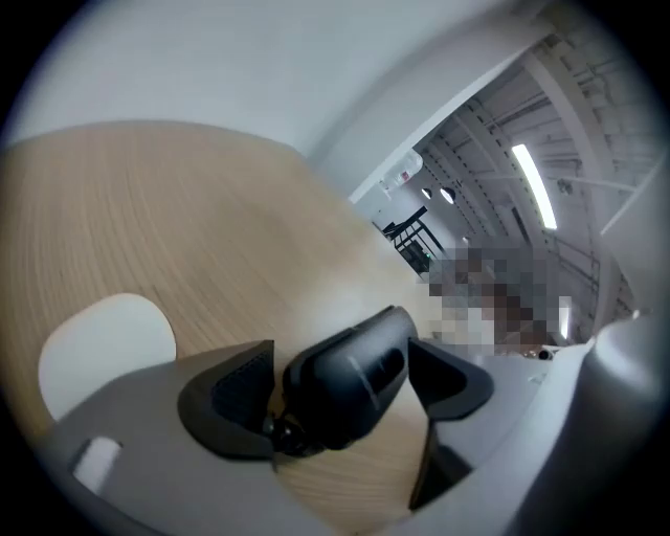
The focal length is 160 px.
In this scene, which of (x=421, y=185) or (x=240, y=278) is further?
(x=421, y=185)

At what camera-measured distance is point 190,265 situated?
0.083 m

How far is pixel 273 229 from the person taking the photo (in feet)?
0.550

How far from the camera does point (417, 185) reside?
10.169 ft

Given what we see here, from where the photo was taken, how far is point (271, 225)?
6.67 inches

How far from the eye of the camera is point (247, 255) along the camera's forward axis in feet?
0.405

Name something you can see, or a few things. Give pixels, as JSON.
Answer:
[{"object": "handset", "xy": [349, 375]}]

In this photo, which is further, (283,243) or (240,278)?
(283,243)

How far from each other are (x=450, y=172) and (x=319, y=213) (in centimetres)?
393.5

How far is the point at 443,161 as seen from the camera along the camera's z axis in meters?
2.629

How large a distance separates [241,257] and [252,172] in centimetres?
17.8

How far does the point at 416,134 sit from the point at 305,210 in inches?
33.10

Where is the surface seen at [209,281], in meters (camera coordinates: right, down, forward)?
(-0.086, 0.010, 0.089)

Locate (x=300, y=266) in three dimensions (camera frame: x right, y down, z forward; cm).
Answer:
(-3.8, 0.0, 16.1)

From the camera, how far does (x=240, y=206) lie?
150 millimetres

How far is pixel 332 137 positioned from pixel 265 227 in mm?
711

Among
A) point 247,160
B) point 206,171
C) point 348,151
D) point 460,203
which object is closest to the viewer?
point 206,171

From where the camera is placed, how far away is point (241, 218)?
0.142 meters
